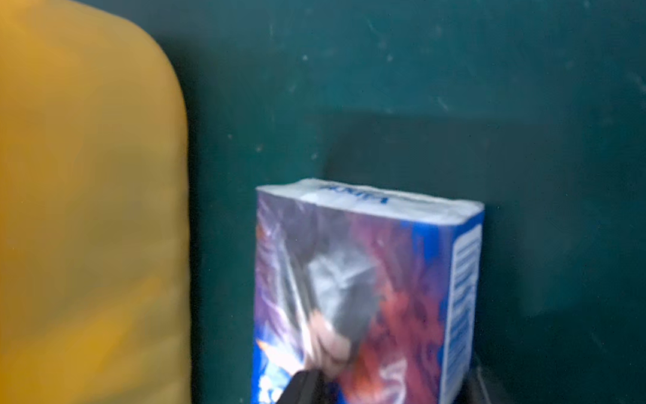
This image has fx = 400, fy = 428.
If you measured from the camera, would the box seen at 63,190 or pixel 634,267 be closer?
pixel 634,267
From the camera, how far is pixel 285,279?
approximately 9.3 centimetres
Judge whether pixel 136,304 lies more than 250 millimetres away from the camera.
no
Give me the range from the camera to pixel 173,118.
approximately 13.7 centimetres
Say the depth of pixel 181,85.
approximately 15.7 centimetres
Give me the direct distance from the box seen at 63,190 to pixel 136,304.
approximately 3.9 centimetres
